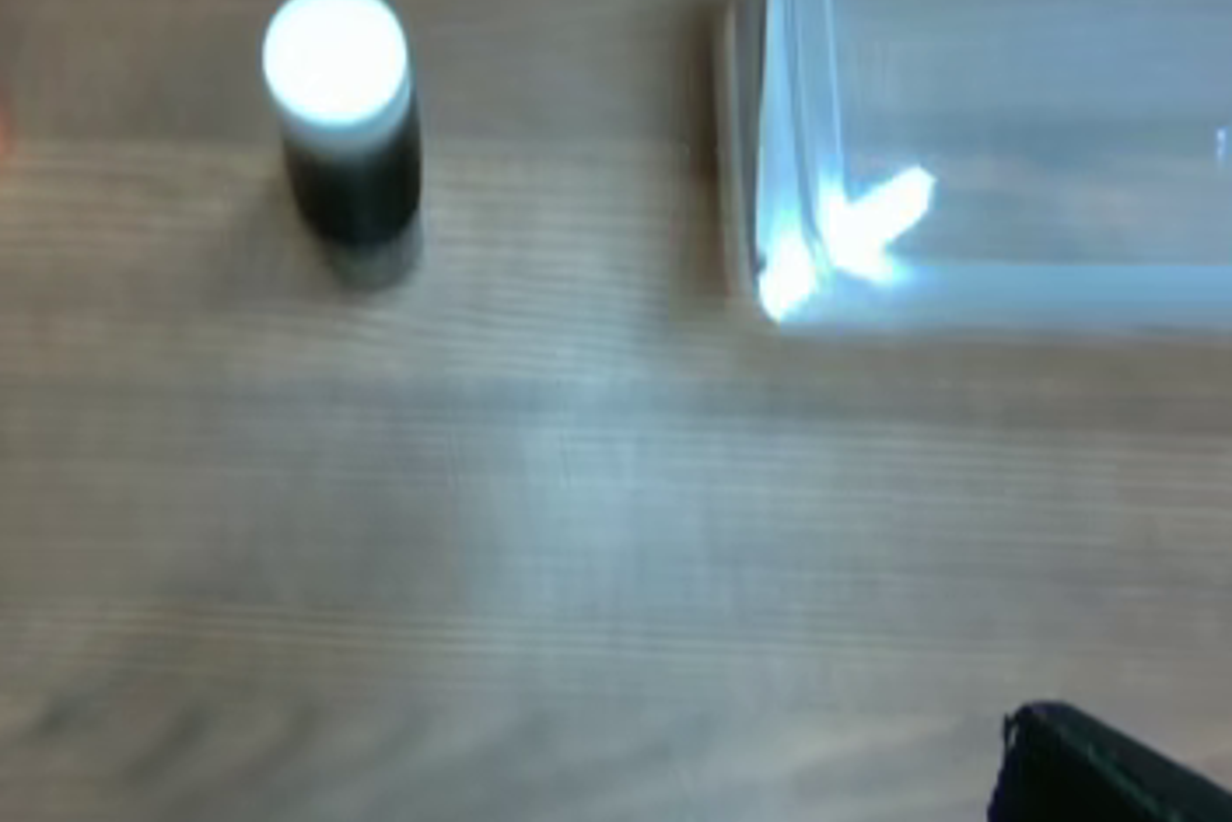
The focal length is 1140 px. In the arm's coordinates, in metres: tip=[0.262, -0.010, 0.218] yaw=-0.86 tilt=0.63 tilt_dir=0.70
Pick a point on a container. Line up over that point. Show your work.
Container: pixel (1139, 43)
Going straight down, the gripper lands at: (439, 597)
Gap right in the picture ≈ 0.212 m
Gap up in the picture ≈ 0.167 m
Picture right, in the arm's axes = (cos(yaw), sin(yaw)) = (cos(-0.86), sin(-0.86)) = (0.652, -0.758)
Picture up, in the arm's axes = (-sin(yaw), cos(yaw)) = (0.758, 0.652)
Move = gap right × picture right + gap up × picture up = 0.212 × (0.652, -0.758) + 0.167 × (0.758, 0.652) = (0.265, -0.052) m
Target = tip + move = (0.262, -0.010) + (0.265, -0.052) = (0.527, -0.062) m
Length of the move = √(0.265² + (-0.052)²) = 0.270 m
Lined up already (within 0.02 m)? 0.270 ≥ 0.02, so no
